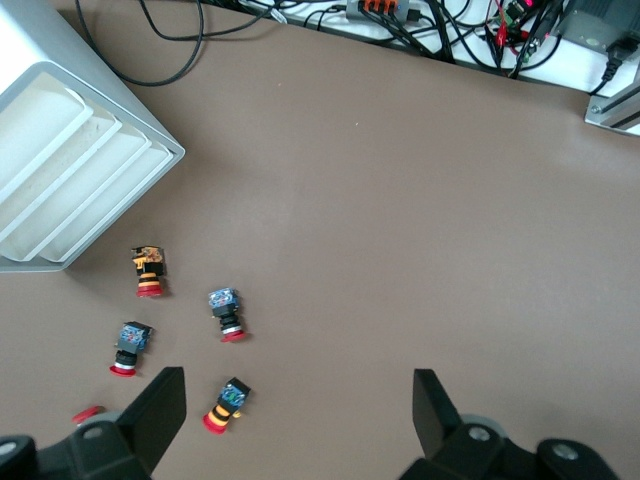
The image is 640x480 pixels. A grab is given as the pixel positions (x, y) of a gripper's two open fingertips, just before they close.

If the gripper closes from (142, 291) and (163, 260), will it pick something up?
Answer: No

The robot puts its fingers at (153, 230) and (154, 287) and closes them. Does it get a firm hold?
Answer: No

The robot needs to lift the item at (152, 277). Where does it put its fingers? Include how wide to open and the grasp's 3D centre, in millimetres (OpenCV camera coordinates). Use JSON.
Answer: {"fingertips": [[151, 299], [153, 242]], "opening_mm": 90, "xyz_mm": [-267, 42, 604]}

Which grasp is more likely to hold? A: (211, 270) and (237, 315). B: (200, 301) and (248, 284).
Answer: B

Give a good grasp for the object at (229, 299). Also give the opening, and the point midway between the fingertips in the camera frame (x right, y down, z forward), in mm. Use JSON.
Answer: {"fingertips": [[213, 319], [246, 309]], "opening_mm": 54, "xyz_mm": [-142, 107, 592]}

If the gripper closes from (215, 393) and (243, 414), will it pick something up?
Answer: Yes

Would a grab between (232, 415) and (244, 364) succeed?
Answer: No

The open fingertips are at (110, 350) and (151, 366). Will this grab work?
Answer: Yes

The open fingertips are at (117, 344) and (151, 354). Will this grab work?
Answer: Yes

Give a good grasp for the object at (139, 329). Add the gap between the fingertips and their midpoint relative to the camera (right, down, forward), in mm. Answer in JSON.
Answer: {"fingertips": [[113, 349], [158, 346]], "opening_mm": 74, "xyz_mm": [-293, 162, 601]}

